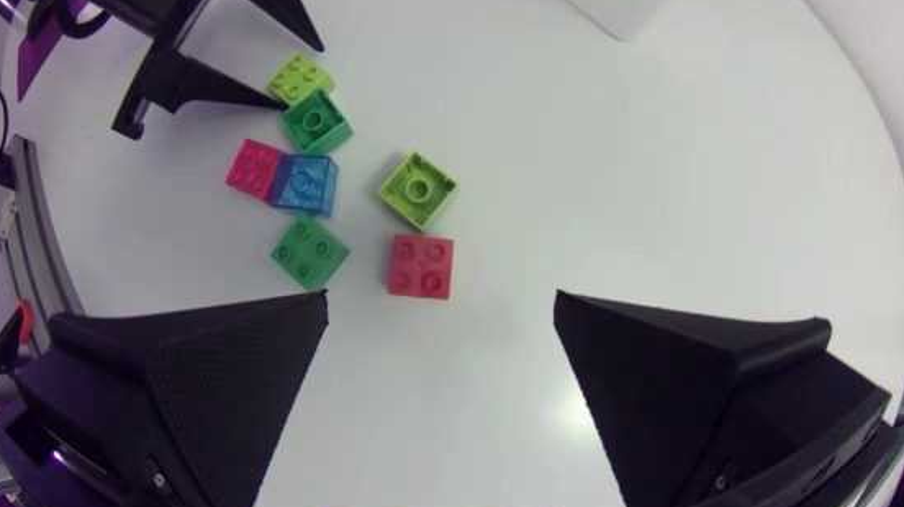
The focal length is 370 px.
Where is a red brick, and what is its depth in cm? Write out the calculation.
Position in the image: (423, 264)
Endpoints: (387, 263), (450, 269)
Apparent size = √((450 − 387)² + (269 − 263)²) = 63 px
Actual size ≈ 3.3 cm
Depth = focal length × actual size / apparent size = 370 × 3.3 / 63 = 19.4 cm
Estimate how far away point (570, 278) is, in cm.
20.7
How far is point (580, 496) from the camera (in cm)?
17.4
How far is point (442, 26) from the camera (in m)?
0.24
